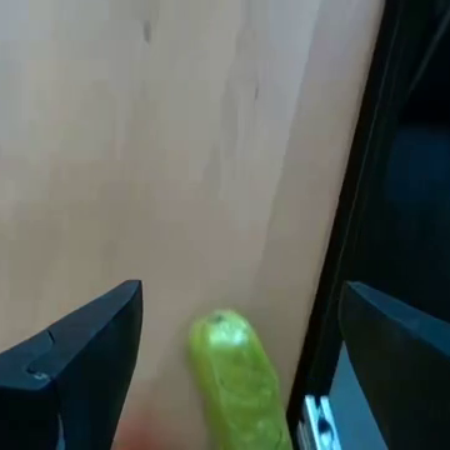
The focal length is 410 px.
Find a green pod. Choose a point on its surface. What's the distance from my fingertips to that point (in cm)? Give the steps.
Where the fingertips would meet: pixel (229, 300), depth ≈ 11.0 cm
Green pod: pixel (234, 370), depth ≈ 22.0 cm
Forward = object depth − fingertip depth = 22.0 − 11.0 = 11.0 cm
Right of the fingertips ≈ 1.3 cm
Down from the fingertips ≈ 5.8 cm
Total distance = √(forward² + right² + down²) = √(11.0² + 1.3² + 5.8²) = 12.5 cm
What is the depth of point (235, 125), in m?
0.241
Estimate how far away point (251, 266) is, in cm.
25.8
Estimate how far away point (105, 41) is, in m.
0.209
